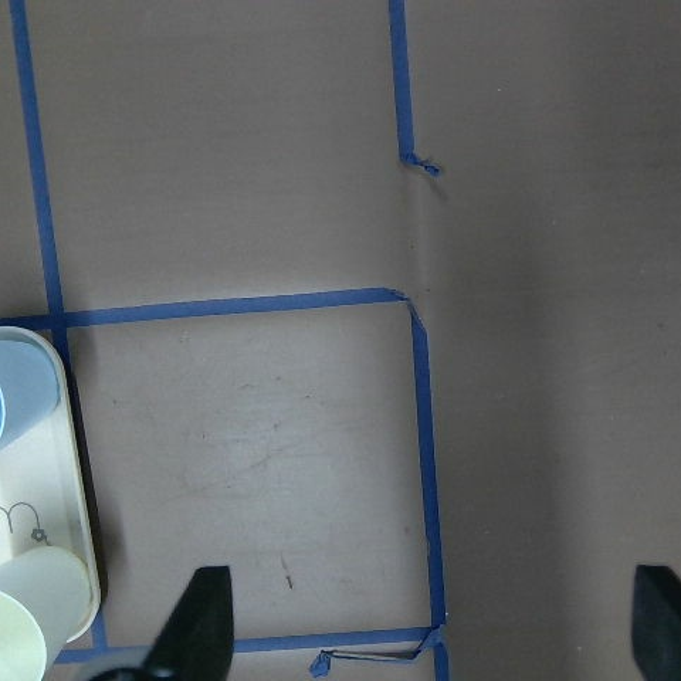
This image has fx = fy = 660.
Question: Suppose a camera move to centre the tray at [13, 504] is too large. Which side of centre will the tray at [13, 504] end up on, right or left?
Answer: right

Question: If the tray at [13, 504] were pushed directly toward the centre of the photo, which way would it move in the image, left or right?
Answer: right

